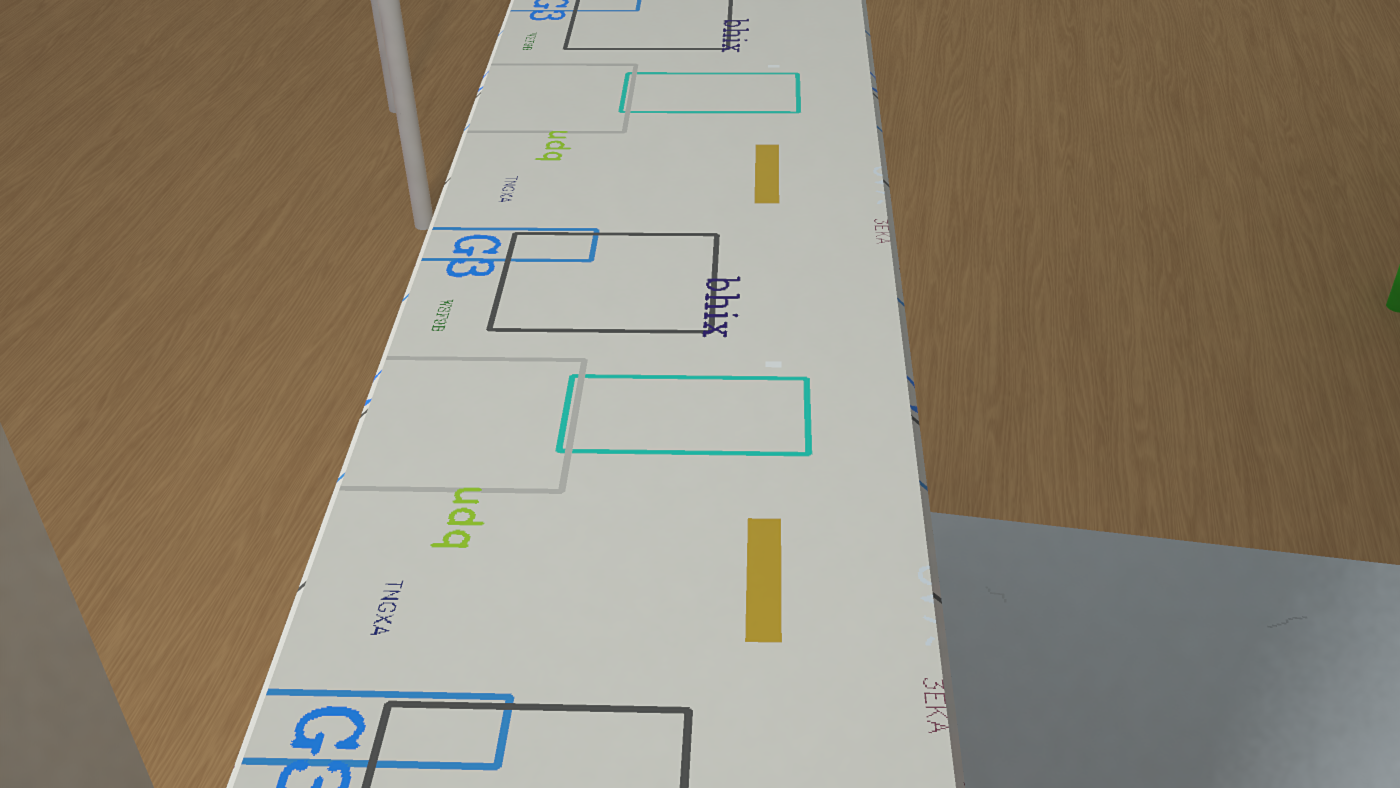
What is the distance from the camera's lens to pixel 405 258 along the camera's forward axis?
1.981 metres

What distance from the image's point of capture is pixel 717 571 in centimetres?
11.7

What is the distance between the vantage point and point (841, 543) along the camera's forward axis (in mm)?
119

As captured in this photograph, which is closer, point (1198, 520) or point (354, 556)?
point (354, 556)

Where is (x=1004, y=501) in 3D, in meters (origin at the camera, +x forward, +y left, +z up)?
(1.569, -0.338, -0.119)

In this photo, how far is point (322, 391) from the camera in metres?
1.747

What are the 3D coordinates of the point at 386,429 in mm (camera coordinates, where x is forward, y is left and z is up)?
(132, 29, -3)

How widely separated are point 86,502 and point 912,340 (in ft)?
3.298

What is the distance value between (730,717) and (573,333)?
0.051 m

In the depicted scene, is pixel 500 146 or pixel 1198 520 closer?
pixel 500 146

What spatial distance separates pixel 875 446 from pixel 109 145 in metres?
2.369

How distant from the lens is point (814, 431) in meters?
0.131

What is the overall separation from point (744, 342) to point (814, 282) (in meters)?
0.013

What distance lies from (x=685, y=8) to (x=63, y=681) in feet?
1.151

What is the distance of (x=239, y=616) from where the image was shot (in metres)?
1.454

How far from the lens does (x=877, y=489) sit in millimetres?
125

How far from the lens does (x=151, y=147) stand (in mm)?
2250

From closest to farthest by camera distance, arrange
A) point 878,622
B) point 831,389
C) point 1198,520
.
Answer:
point 878,622 → point 831,389 → point 1198,520

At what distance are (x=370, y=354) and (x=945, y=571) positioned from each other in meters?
1.553

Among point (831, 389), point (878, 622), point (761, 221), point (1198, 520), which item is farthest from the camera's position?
point (1198, 520)

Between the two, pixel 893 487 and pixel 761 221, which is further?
pixel 761 221

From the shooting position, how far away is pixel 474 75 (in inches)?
95.80

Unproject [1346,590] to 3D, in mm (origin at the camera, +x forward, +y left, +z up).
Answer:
(324, -148, -45)
